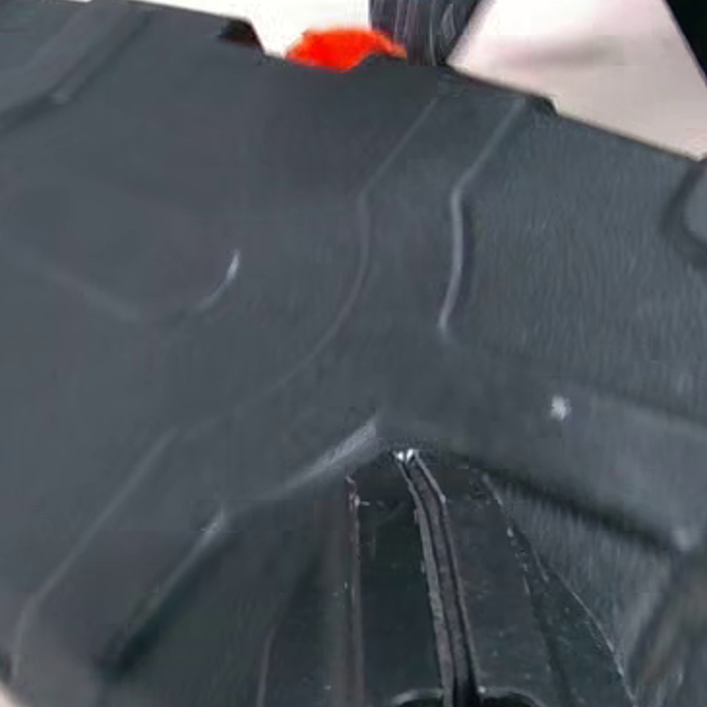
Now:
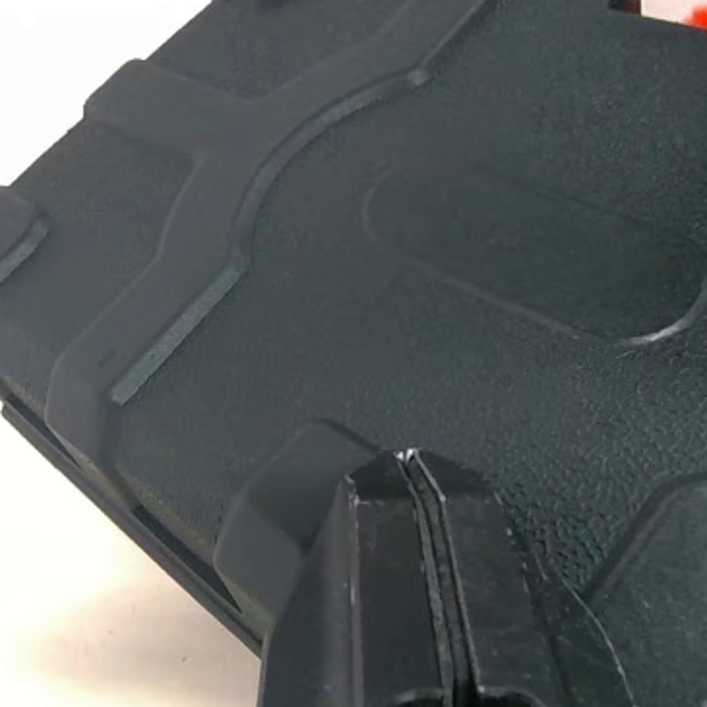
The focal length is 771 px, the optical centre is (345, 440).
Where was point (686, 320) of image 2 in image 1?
[224, 287]
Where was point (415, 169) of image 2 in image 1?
[44, 178]
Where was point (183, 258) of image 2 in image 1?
out of view
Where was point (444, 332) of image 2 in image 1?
[41, 313]
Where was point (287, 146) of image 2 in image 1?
out of view
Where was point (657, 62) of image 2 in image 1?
[244, 84]
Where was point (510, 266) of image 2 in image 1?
[101, 256]
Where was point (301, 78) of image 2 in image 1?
out of view
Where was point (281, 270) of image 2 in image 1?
out of view
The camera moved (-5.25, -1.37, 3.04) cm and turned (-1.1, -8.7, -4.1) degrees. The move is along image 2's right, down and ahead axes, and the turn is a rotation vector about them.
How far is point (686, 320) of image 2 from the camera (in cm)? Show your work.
Match in image 1: (224, 287)
Lens distortion: small
With the camera's turn undone = (224, 287) rotated by (1.1, 8.7, 4.1) degrees = (353, 269)
Shift in x = 353 - 686 = -333 px
Pixels from centre = 353 - 345 = 8 px
Depth = (focal length * move right - pixels from centre * move ahead) / shift = (771 * (-5.25) - 8 * 3.04) / (-333) = (-4047.75 - 24.32) / (-333) = -4072.07 / (-333) = 12.2 cm
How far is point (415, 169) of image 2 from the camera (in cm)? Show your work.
Match in image 1: (44, 178)
Lens distortion: small
With the camera's turn undone = (44, 178) rotated by (1.1, 8.7, 4.1) degrees = (190, 157)
Shift in x = 190 - 415 = -225 px
Pixels from centre = 190 - 345 = -155 px
Depth = (focal length * move right - pixels from centre * move ahead) / shift = (771 * (-5.25) - (-155) * 3.04) / (-225) = (-4047.75 - (-471.2)) / (-225) = -3576.55 / (-225) = 15.9 cm
